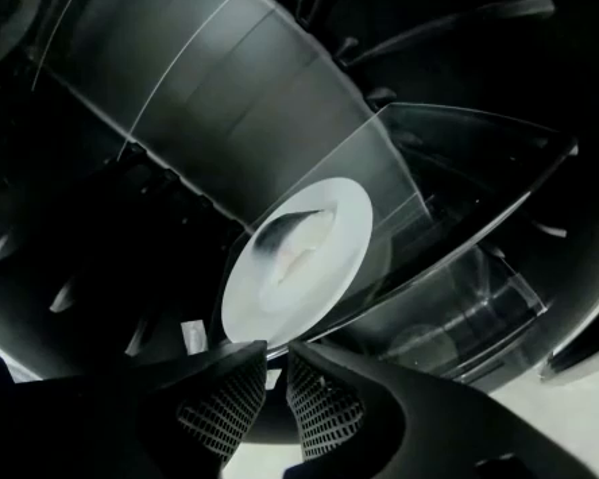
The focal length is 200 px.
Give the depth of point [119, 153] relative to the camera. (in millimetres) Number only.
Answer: 205
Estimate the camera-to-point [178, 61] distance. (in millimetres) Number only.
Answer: 186
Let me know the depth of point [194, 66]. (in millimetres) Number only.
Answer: 195
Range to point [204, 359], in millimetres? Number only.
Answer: 72
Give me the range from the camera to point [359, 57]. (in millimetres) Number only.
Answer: 171
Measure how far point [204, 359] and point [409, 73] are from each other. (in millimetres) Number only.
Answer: 253
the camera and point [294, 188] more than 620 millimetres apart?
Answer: no
